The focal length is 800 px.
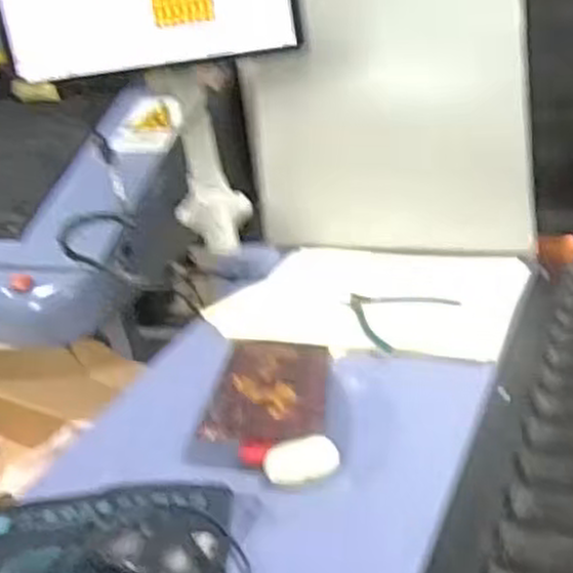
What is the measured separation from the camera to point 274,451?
0.739 meters

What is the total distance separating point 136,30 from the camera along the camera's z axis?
0.962 metres

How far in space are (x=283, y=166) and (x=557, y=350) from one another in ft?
1.471

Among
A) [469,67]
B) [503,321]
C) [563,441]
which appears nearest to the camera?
[563,441]

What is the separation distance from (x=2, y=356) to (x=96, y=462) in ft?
2.448

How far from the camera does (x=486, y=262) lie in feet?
3.306

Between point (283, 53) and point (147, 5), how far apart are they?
17.6 centimetres

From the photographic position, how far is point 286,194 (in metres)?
1.100

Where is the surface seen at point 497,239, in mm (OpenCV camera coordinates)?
(271, -60, 1013)

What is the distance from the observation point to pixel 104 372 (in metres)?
1.774

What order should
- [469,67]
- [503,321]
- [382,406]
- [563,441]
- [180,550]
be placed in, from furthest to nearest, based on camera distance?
[469,67], [503,321], [382,406], [563,441], [180,550]

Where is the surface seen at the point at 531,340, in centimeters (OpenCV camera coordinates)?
(25.6, 5.6, 83.0)

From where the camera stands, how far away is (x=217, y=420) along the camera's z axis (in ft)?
2.526

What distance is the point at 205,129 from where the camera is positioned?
1051mm

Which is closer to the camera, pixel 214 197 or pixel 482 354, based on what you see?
pixel 482 354

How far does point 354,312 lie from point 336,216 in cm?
19.3

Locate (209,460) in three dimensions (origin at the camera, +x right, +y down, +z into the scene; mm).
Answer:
(-70, 159, 752)

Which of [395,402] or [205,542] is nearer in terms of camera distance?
[205,542]

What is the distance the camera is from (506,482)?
25.56 inches

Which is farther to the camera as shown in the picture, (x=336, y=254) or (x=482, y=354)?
(x=336, y=254)

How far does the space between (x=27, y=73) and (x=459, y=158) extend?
21.60 inches

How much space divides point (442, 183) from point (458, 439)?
1.339ft

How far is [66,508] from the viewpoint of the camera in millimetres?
689
